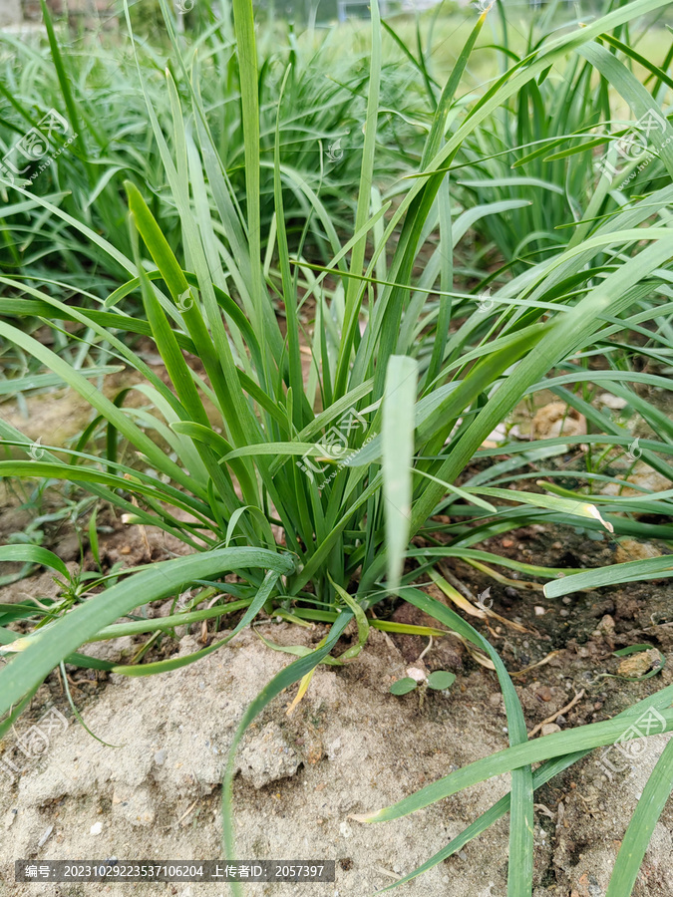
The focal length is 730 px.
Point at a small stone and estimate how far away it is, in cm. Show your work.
Position in the image: (268, 757)
Edge pixels: (245, 778), (286, 740)
Size in pixels = √((286 - 245)² + (778 - 740)²) = 56 px
Real size ≈ 2.3 cm
Distance from the camera = focal length · real size / size in pixels = 730 · 2.3 / 56 = 30.0 cm
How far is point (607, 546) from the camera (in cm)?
38.6
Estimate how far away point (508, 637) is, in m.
0.352
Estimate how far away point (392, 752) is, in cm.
30.5
